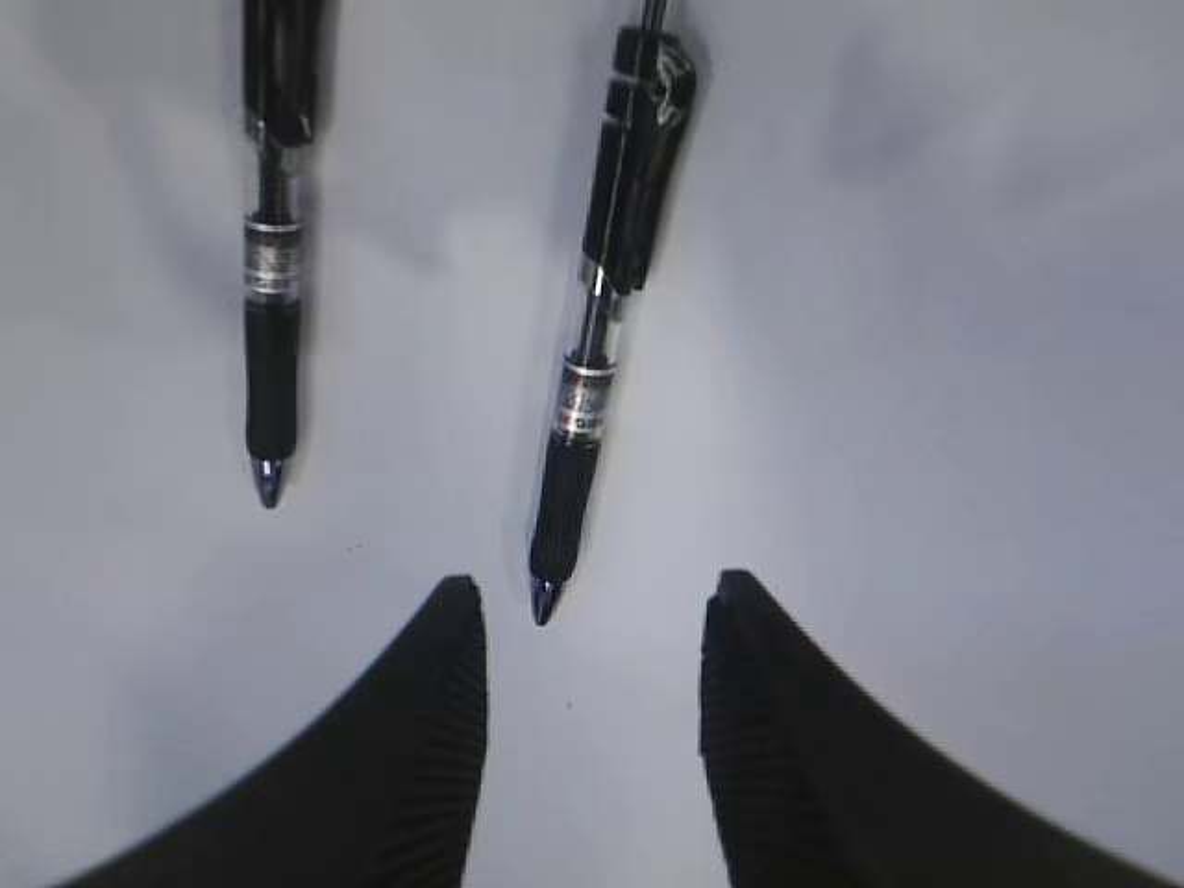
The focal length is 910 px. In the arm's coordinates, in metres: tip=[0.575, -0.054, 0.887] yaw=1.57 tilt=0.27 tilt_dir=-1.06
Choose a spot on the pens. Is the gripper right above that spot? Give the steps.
Pens: pixel (592, 354)
Where the gripper would land: (675, 321)
Offset right in the picture ≈ -0.016 m
Offset up in the picture ≈ -0.005 m
Picture right, in the arm's axes = (cos(yaw), sin(yaw)) = (cos(1.57), sin(1.57)) = (0.001, 1.000)
Picture up, in the arm's axes = (-sin(yaw), cos(yaw)) = (-1.000, 0.001)
Move = offset right × picture right + offset up × picture up = -0.016 × (0.001, 1.000) + (-0.005) × (-1.000, 0.001) = (0.005, -0.016) m
Goal = tip + move = (0.575, -0.054) + (0.005, -0.016) = (0.580, -0.070) m
Length of the move = √(0.005² + (-0.016)²) = 0.017 m
Lined up (within 0.02 m)? 0.017 < 0.02, so yes
